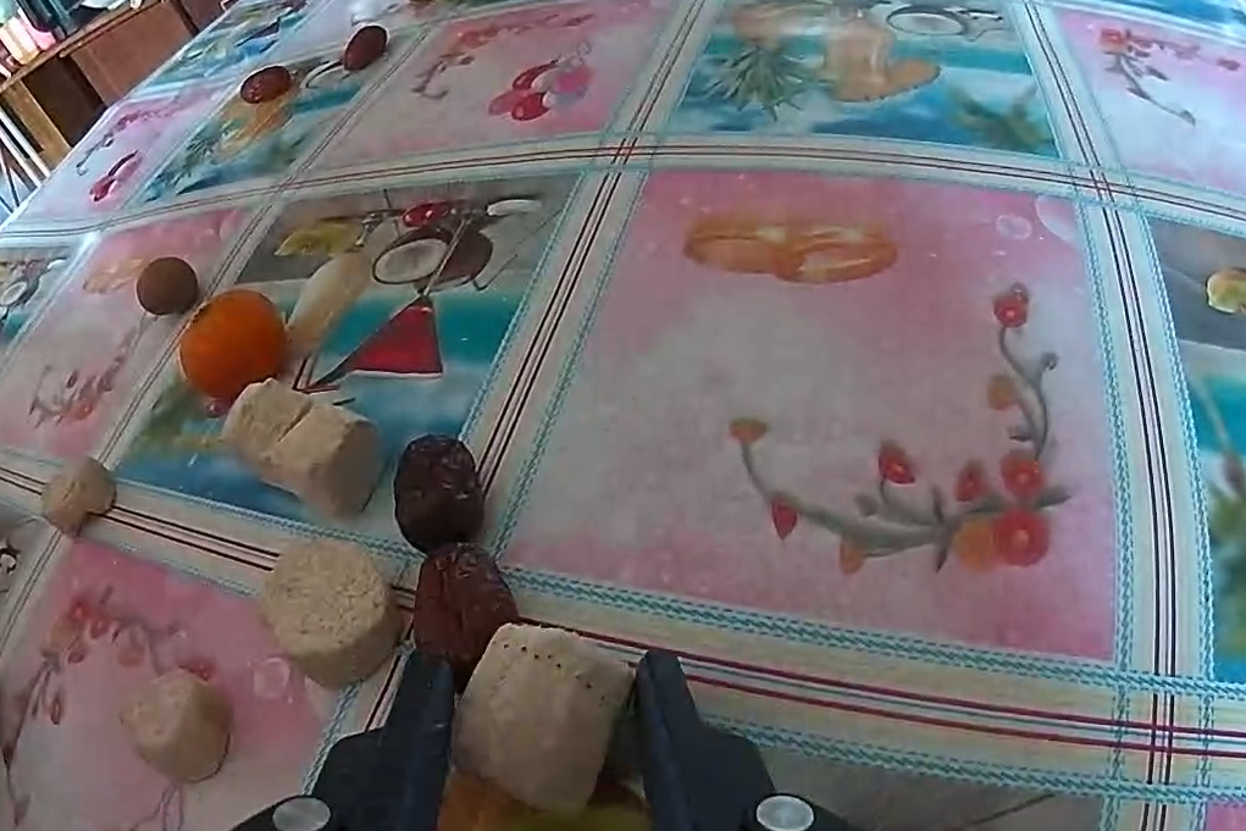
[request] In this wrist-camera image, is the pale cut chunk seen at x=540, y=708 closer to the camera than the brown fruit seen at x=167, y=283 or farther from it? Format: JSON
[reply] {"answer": "closer"}
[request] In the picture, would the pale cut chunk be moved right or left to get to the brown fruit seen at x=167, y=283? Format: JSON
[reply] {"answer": "left"}
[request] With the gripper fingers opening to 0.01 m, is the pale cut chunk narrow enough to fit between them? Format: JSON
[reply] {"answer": false}
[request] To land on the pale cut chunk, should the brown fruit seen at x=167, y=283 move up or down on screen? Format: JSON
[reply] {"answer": "down"}
